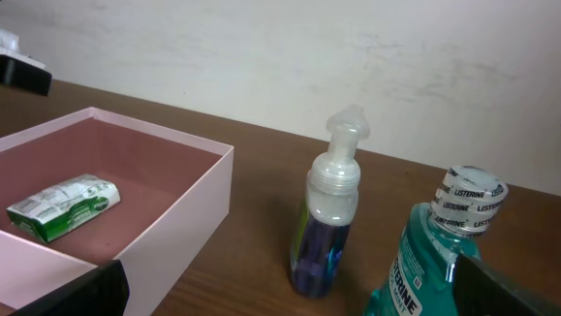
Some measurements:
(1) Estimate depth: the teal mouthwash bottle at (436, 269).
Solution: 0.178m.
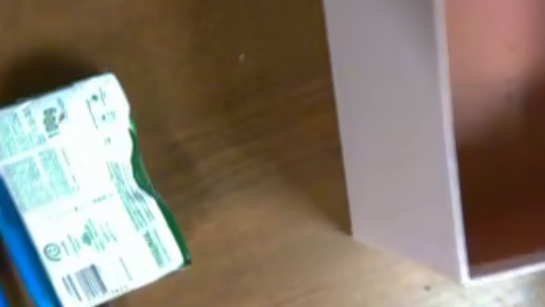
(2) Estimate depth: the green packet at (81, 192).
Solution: 0.206m.
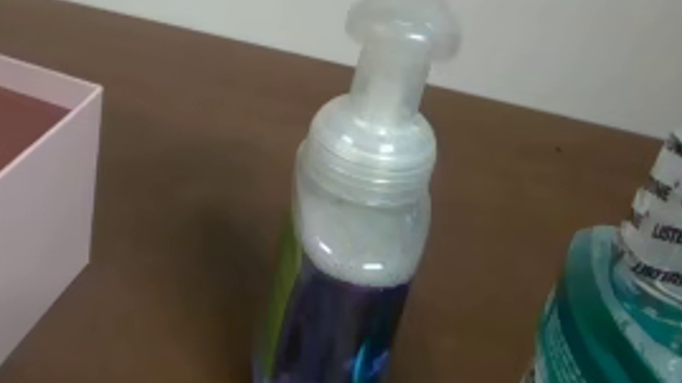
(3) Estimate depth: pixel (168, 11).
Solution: 0.623m.
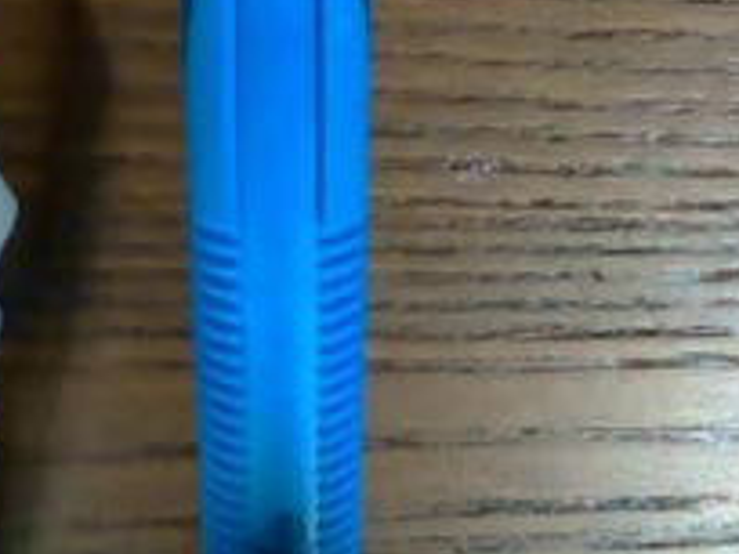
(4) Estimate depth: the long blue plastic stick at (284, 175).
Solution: 0.065m.
